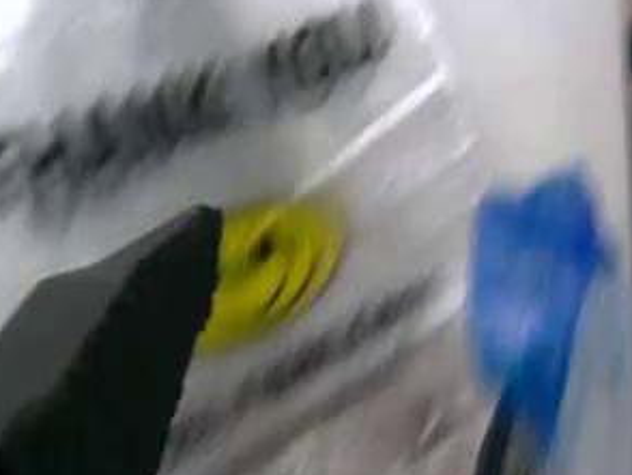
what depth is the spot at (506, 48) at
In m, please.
about 0.617 meters
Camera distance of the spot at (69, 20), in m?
about 0.390 meters
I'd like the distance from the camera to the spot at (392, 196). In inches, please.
about 18.6 inches
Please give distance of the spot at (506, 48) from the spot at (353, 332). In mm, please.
about 273 millimeters
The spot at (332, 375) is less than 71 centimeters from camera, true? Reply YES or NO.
YES
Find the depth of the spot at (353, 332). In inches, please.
about 18.5 inches
